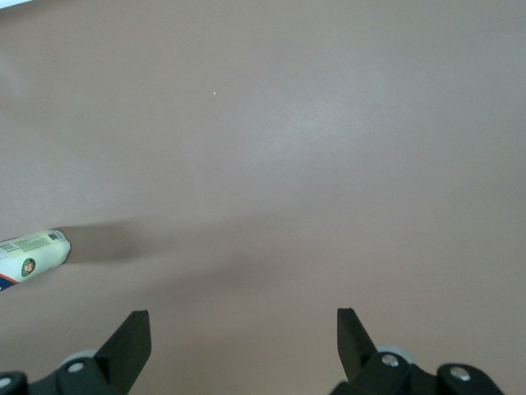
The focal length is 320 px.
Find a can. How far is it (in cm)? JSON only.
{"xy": [33, 257], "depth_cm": 50.4}
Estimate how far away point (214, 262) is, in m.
0.617
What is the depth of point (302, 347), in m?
0.633
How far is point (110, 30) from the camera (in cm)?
57.9
